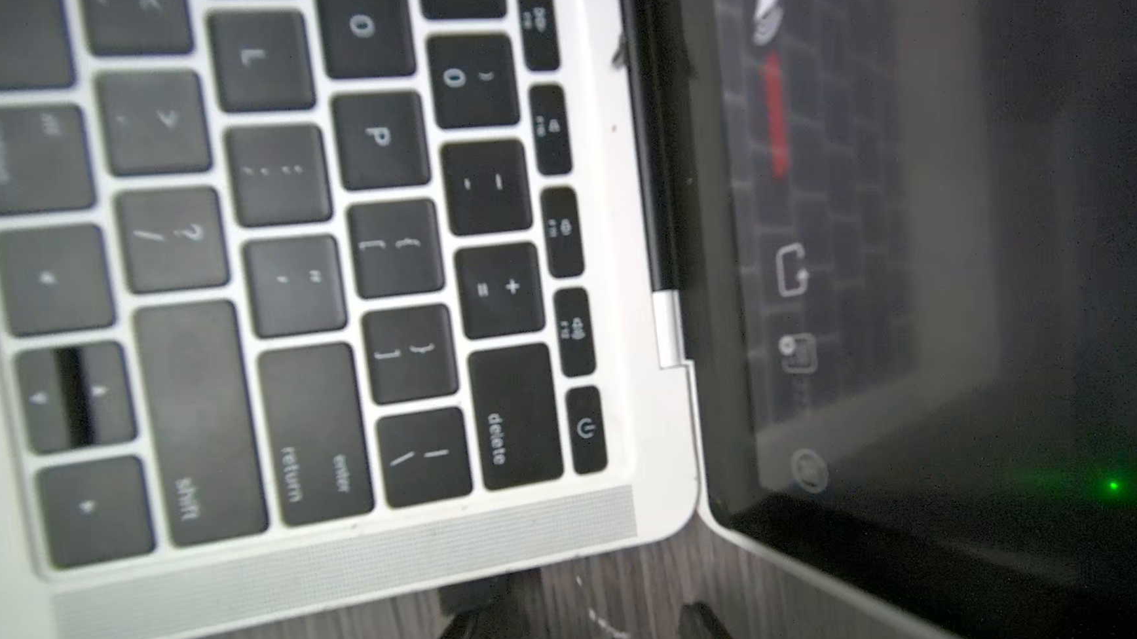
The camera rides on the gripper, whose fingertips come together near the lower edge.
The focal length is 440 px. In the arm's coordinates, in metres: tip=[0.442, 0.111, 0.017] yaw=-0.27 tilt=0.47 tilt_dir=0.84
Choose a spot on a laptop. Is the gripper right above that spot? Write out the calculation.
Laptop: at (339, 566)
Going straight down, the gripper lands at: (590, 611)
Error right in the image ≈ -0.050 m
Error up in the image ≈ 0.016 m
Image right, in the arm's axes = (cos(yaw), sin(yaw)) = (cos(-0.27), sin(-0.27)) = (0.964, -0.267)
Image up, in the arm's axes = (-sin(yaw), cos(yaw)) = (0.267, 0.964)
Move = error right * image right + error up * image up = -0.050 * (0.964, -0.267) + 0.016 * (0.267, 0.964) = (-0.044, 0.029) m
Goal = tip + move = (0.442, 0.111) + (-0.044, 0.029) = (0.398, 0.140) m
Distance to move = sqrt((-0.044)^2 + 0.029^2) = 0.053 m
Lined up (within 0.02 m)? 0.053 >= 0.02, so no
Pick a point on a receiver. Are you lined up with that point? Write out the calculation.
Receiver: at (472, 592)
Going straight down, the gripper lands at: (590, 611)
Error right in the image ≈ -0.025 m
Error up in the image ≈ 0.009 m
Image right, in the arm's axes = (cos(yaw), sin(yaw)) = (cos(-0.27), sin(-0.27)) = (0.964, -0.267)
Image up, in the arm's axes = (-sin(yaw), cos(yaw)) = (0.267, 0.964)
Move = error right * image right + error up * image up = -0.025 * (0.964, -0.267) + 0.009 * (0.267, 0.964) = (-0.022, 0.015) m
Goal = tip + move = (0.442, 0.111) + (-0.022, 0.015) = (0.420, 0.126) m
Distance to move = sqrt((-0.022)^2 + 0.015^2) = 0.027 m
Lined up (within 0.02 m)? 0.027 >= 0.02, so no
